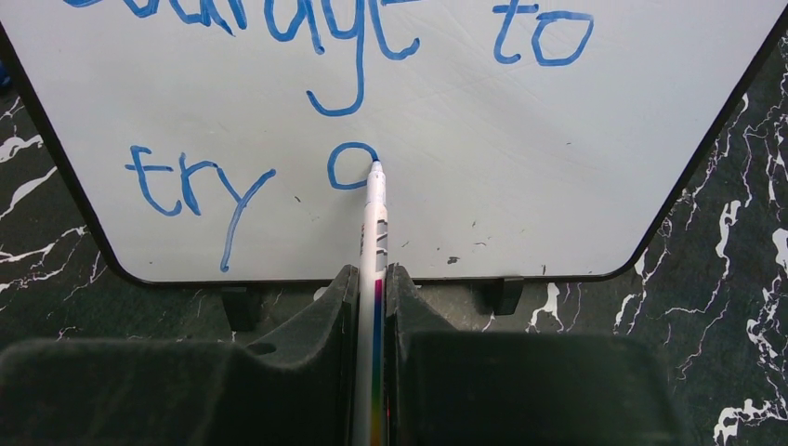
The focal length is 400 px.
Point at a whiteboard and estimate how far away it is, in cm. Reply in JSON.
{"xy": [531, 111], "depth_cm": 17.5}
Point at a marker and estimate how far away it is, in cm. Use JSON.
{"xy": [370, 422], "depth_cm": 10.1}
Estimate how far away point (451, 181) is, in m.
0.196
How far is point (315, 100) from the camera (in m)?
0.165
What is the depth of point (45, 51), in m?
0.144
